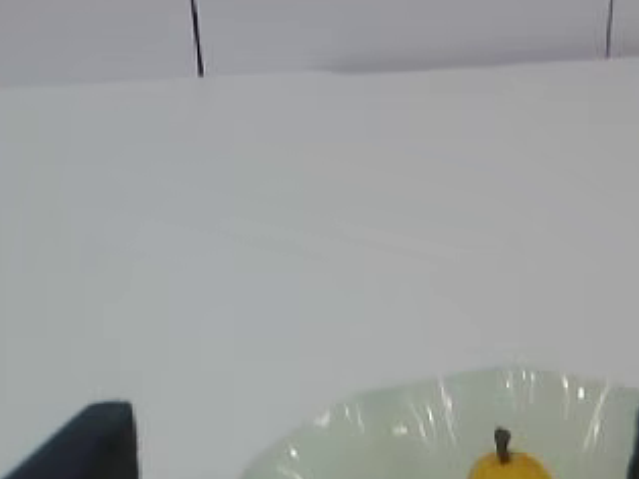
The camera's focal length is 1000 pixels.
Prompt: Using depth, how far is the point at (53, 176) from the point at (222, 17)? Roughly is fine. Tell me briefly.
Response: My estimate is 27 centimeters.

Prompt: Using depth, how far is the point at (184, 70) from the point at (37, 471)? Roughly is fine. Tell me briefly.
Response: My estimate is 89 centimeters.

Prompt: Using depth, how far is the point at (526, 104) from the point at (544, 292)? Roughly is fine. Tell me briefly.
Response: My estimate is 32 centimeters.

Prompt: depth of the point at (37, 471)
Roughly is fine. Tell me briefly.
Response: About 10 centimeters.

